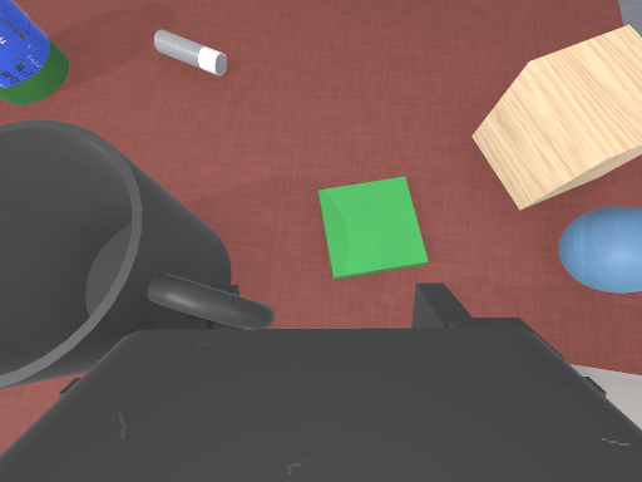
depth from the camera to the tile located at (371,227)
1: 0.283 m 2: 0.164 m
2
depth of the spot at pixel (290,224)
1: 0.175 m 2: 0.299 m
1
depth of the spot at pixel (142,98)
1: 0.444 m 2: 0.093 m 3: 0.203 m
3
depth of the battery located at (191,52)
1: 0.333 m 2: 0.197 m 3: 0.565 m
2
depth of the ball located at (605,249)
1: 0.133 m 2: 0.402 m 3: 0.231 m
1
